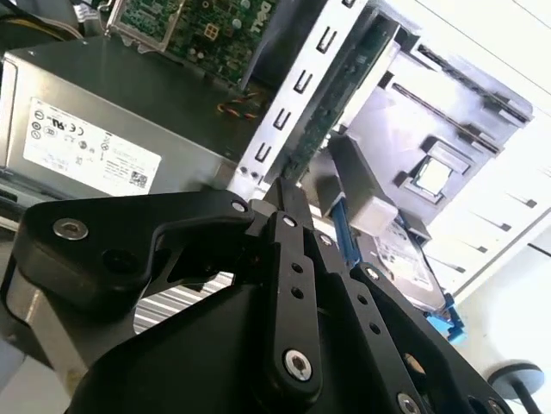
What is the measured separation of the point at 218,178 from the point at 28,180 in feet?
0.411

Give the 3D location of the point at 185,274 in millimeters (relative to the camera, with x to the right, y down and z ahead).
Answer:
(-27, 21, 103)

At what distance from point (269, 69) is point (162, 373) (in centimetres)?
30.4

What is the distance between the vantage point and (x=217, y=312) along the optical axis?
75 millimetres

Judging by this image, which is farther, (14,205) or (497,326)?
(497,326)

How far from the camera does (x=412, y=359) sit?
0.297ft

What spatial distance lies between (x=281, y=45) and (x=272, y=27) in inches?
5.56

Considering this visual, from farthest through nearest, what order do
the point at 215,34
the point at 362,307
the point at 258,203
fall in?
the point at 215,34 → the point at 258,203 → the point at 362,307

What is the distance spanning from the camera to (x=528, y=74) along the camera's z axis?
0.329 meters

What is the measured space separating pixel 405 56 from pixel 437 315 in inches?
9.18

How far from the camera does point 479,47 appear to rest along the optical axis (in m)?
0.316

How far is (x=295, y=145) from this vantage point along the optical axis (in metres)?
0.350

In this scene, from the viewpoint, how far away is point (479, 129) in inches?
13.75

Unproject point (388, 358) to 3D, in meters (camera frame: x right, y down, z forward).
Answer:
(0.024, 0.033, 0.073)

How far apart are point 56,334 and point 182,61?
302 millimetres

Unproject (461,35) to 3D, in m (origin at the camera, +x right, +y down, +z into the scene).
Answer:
(0.172, -0.158, 0.312)

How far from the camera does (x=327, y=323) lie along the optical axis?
3.44 inches

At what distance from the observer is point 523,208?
410mm

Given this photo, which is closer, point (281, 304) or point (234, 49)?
point (281, 304)

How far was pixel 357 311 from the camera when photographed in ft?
0.277

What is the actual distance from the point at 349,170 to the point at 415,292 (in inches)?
4.80

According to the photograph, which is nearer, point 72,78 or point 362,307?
point 362,307

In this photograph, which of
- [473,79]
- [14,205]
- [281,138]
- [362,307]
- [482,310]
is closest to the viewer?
[362,307]
